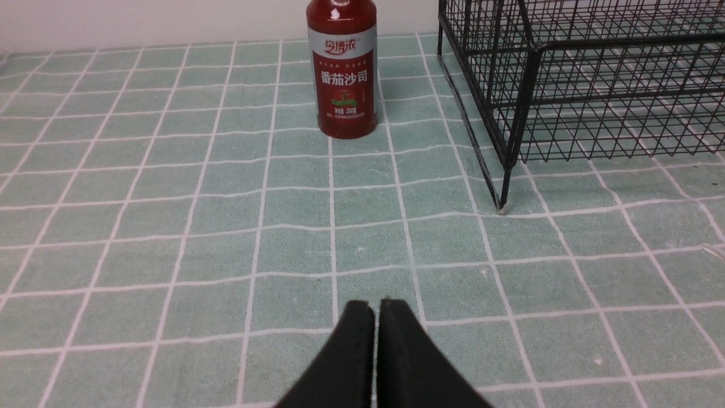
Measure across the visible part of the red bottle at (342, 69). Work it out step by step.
Physical span ≈ 4.8 cm
Edge pixels: (313, 70), (377, 68)
Span in pixels = √((377 − 313)² + (70 − 68)²) = 64 px
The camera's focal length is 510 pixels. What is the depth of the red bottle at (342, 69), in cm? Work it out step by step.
Distance = focal length × physical span / span in pixels = 510 × 4.8 / 64 = 38.2 cm
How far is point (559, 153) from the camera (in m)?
0.387
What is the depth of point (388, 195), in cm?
35.6
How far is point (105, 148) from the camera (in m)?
0.406
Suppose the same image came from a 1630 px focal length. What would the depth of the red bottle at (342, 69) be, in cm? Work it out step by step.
Distance = focal length × physical span / span in pixels = 1630 × 4.8 / 64 = 122.2 cm
